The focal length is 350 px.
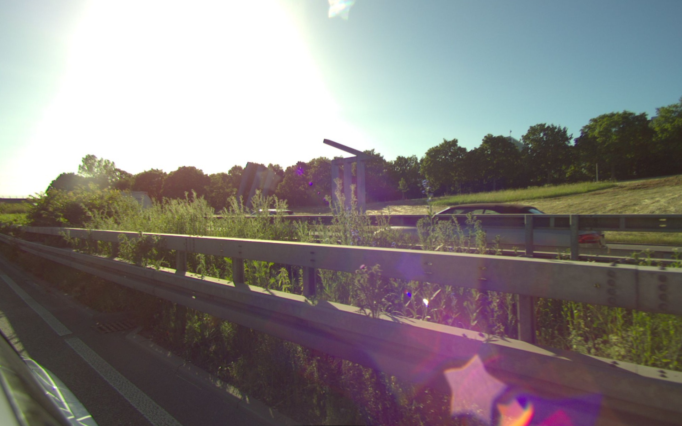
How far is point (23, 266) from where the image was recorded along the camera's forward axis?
9.33m

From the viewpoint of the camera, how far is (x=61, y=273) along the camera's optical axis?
761 cm

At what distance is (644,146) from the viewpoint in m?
62.2

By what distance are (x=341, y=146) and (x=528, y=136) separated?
42.9 meters

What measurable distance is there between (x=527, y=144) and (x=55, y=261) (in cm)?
8338

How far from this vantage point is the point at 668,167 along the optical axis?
254ft

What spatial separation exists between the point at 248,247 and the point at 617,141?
76157 millimetres

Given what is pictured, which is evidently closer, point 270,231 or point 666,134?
point 270,231

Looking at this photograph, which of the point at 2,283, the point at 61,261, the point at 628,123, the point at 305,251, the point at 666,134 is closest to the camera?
the point at 305,251

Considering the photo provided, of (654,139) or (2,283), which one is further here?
(654,139)

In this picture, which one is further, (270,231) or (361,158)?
(361,158)

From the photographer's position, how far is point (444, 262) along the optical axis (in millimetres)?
4219

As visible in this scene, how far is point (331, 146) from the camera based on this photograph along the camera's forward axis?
211ft

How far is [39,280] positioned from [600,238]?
1101 cm

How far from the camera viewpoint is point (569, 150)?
73.0 meters

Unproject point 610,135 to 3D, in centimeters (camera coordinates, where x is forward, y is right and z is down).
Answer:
(6280, 4873, -1319)

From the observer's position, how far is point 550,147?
72.0 meters

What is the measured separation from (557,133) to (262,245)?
8439cm

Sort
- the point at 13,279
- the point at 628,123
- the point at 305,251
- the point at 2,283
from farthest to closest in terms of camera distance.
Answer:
the point at 628,123
the point at 13,279
the point at 2,283
the point at 305,251

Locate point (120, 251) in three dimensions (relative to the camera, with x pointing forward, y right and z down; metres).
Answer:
(5.90, -3.57, 0.64)

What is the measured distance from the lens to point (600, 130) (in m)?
63.0

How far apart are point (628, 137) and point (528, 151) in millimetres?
19906

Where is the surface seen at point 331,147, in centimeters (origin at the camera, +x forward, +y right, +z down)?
(6429, -73, -1126)
